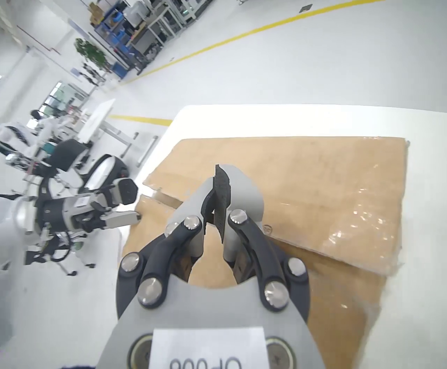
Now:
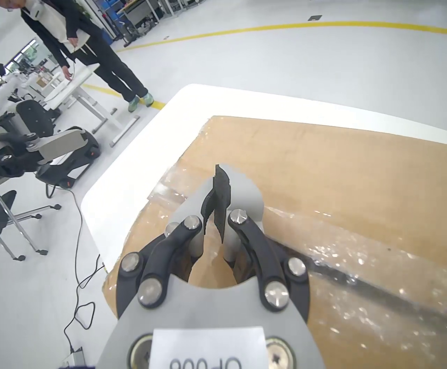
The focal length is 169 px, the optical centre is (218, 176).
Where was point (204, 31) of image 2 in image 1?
[204, 46]
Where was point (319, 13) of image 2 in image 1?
[309, 3]
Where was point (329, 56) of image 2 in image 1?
[323, 43]
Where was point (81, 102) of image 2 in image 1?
[108, 132]
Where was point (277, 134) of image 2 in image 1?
[213, 148]
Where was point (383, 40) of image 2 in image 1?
[377, 15]
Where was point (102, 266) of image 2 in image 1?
hidden
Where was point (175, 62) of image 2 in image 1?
[182, 81]
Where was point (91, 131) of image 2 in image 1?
[119, 156]
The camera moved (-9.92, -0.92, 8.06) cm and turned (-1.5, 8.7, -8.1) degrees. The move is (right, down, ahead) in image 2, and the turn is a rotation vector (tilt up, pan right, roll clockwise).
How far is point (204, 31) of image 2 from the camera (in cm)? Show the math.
Same point in image 1: (204, 46)
Lens distortion: too large to triangulate
Depth: about 243.2 cm
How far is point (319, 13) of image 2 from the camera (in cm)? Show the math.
Same point in image 1: (309, 3)
Lens distortion: too large to triangulate
Depth: about 158.0 cm
